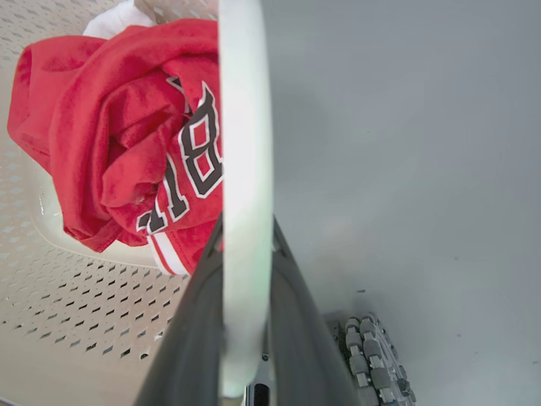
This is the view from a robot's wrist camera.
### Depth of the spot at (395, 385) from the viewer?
35.2 centimeters

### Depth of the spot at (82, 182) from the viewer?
16.7 centimeters

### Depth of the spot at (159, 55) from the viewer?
15.7 centimeters

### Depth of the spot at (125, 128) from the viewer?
16.5 centimeters

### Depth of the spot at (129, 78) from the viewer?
15.8 centimeters

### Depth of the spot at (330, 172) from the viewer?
43.7 centimeters

